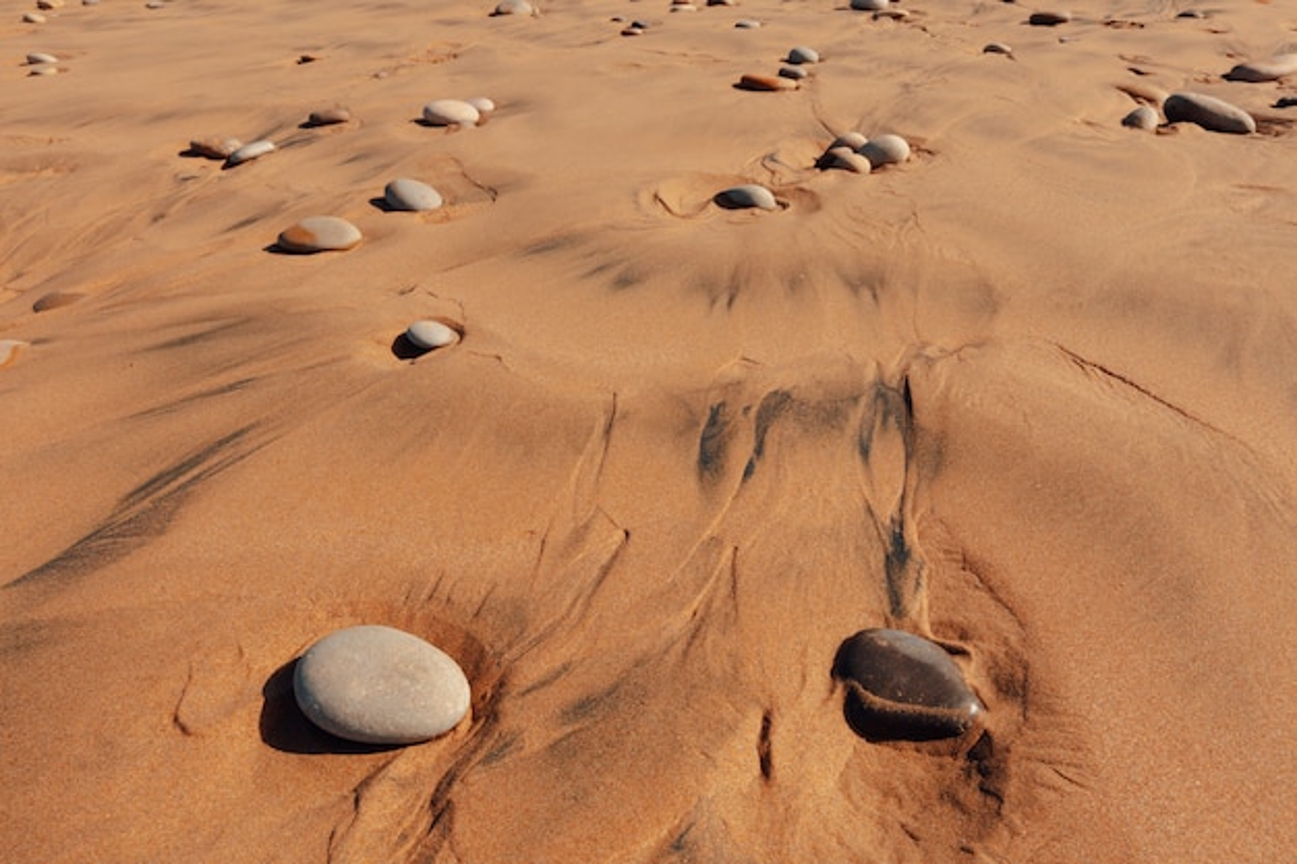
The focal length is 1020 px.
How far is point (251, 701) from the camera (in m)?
0.564
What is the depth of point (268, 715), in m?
0.558
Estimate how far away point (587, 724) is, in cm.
55.6
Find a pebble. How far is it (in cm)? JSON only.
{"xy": [380, 686], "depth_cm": 54.4}
